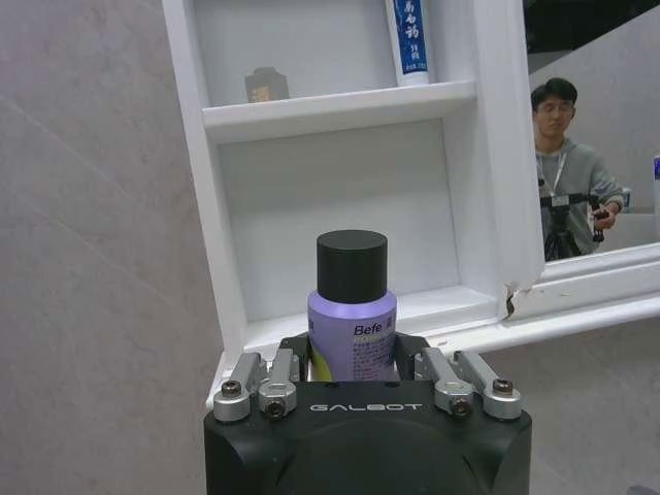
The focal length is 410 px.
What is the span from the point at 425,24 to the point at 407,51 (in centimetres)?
3.9

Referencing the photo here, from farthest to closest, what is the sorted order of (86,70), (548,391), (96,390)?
(548,391) > (96,390) > (86,70)

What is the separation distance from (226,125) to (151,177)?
13.9cm

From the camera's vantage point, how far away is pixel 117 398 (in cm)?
45.8

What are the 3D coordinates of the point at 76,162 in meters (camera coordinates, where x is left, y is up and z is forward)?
(0.268, 0.095, 0.425)

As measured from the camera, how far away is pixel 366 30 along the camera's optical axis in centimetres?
43.8

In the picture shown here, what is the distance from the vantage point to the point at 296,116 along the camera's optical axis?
0.35 metres

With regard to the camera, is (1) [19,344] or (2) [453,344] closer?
(2) [453,344]

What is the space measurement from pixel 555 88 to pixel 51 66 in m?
0.52

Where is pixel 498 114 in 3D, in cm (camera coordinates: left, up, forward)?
(-15.4, 12.7, 37.2)

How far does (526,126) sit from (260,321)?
0.33m

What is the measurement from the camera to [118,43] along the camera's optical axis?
0.42 m

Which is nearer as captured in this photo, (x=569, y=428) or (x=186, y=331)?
(x=186, y=331)

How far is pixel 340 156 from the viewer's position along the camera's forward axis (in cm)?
45.2

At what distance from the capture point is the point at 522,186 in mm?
380

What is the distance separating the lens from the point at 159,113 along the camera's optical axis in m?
0.43

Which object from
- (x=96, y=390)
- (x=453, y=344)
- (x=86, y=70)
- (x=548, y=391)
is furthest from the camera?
(x=548, y=391)

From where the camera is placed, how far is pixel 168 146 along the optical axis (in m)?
0.43

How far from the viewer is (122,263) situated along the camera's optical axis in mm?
441

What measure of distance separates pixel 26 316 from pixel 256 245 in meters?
0.26

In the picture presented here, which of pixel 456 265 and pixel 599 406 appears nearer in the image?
pixel 456 265

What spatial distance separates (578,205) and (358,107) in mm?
268

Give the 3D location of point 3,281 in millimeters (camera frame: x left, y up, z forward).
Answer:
(350, -30, 430)
